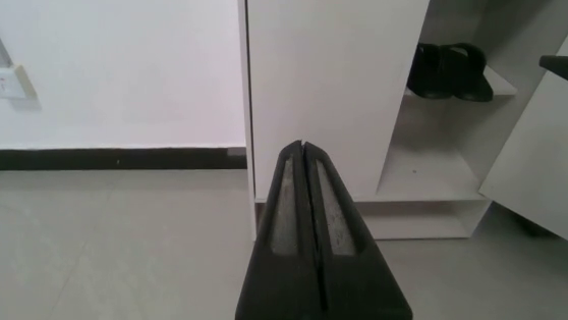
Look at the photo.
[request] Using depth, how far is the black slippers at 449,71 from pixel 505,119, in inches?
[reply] 4.8 in
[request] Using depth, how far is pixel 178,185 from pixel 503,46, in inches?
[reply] 27.2 in
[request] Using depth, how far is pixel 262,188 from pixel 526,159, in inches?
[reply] 16.7 in
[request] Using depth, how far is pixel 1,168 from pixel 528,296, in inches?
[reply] 45.8 in
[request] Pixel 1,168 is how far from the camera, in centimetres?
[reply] 76.1 cm
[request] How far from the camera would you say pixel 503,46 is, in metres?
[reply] 0.559 m
